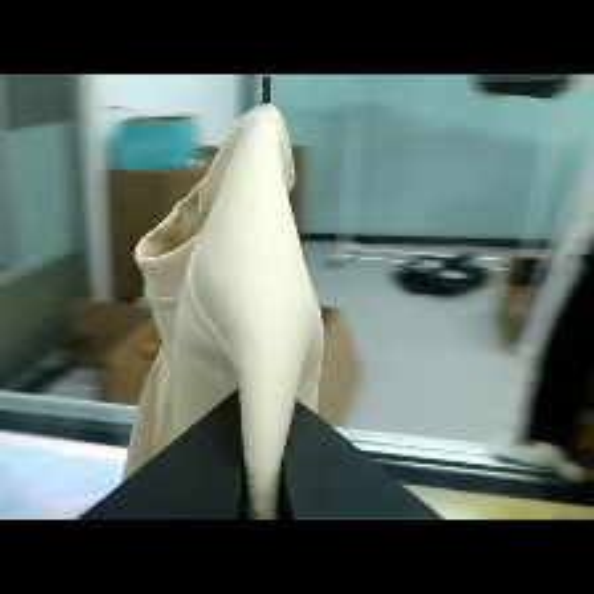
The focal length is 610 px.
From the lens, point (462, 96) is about 3.53 m away.
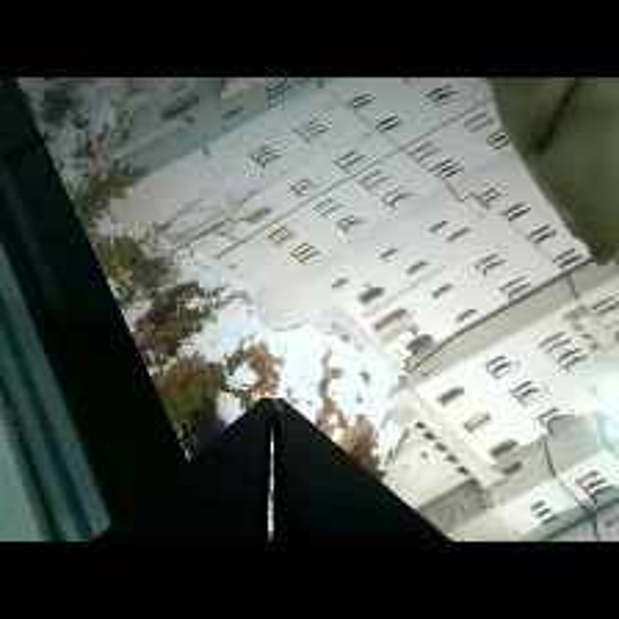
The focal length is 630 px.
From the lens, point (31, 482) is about 0.44 m away.
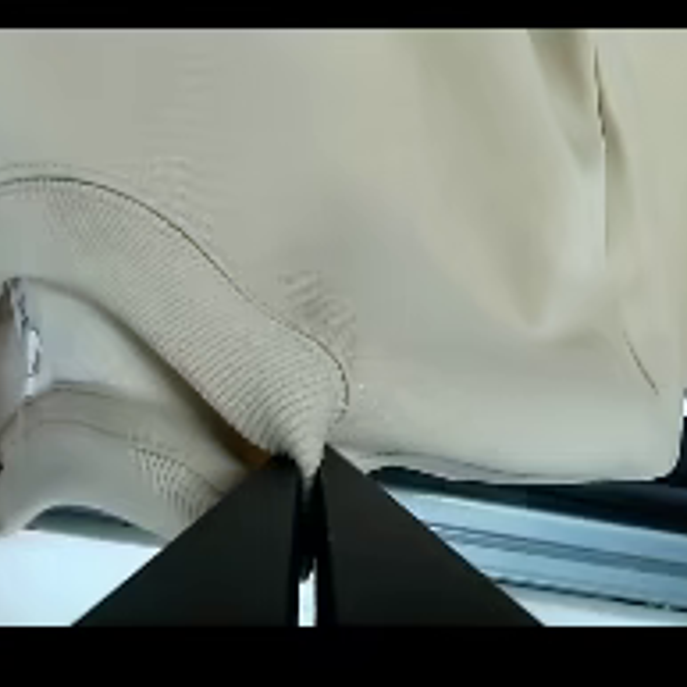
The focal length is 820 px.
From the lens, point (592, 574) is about 0.41 m away.
